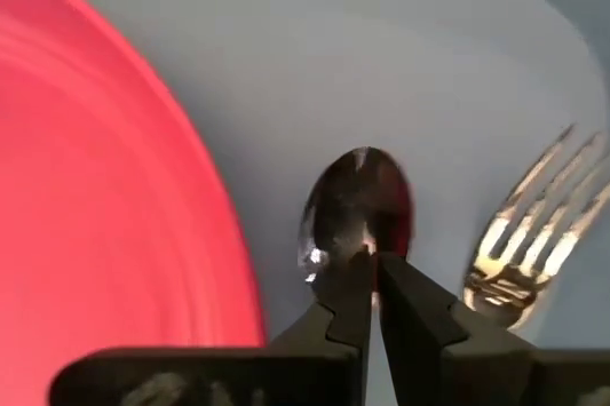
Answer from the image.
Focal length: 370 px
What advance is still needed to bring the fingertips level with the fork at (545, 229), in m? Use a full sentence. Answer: In the pointing direction, the distance still to close between the jaws and the fork at (545, 229) is 0.006 m.
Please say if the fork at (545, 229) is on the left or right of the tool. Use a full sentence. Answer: In the photo, the fork at (545, 229) is found to the right of the gripper.
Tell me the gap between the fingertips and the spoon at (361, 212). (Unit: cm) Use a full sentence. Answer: The spoon at (361, 212) is located 1.8 cm from the end effector's fingertips.
